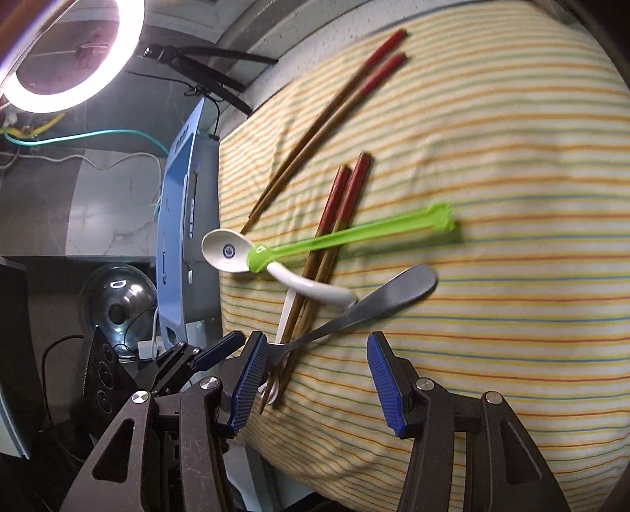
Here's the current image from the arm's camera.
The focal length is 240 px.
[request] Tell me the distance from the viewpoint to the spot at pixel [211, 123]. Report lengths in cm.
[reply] 42.9 cm.
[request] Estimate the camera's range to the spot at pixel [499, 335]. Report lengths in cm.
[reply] 8.6 cm.
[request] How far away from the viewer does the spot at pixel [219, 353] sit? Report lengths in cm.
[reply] 19.9 cm.
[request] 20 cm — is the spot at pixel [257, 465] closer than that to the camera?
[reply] No.
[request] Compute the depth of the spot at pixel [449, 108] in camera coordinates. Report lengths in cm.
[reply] 9.8 cm.
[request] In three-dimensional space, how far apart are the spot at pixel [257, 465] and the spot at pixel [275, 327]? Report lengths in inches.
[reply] 13.9 in.
